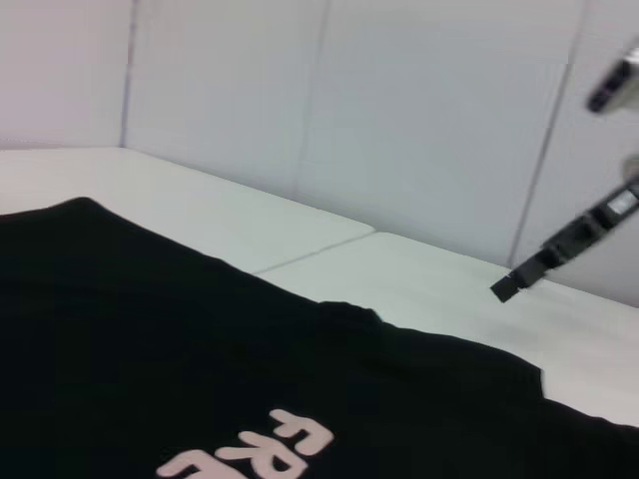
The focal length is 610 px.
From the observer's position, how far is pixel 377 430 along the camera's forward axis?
15.04 inches

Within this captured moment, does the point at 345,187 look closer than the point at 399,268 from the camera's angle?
No

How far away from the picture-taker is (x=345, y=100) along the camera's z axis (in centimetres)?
85.8

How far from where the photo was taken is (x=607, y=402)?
1.589 feet

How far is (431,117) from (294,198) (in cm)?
24.8

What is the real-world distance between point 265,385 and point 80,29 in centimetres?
76.7

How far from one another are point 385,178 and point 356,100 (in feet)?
0.38

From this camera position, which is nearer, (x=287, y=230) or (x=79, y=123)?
(x=287, y=230)

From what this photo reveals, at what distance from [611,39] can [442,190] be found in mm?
258

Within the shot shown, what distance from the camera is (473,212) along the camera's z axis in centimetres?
79.6

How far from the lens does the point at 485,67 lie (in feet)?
2.48

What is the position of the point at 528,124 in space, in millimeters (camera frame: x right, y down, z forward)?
(261, -143, 740)

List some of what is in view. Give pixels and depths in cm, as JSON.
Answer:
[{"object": "pale wall", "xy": [399, 100], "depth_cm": 81.8}, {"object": "shirt", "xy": [251, 360], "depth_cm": 44.5}]

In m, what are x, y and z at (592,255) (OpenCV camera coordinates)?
(0.335, 0.016, 0.735)

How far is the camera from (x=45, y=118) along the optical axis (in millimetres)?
967

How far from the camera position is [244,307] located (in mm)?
527

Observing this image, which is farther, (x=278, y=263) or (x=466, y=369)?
(x=278, y=263)

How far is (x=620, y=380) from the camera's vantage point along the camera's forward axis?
20.68 inches
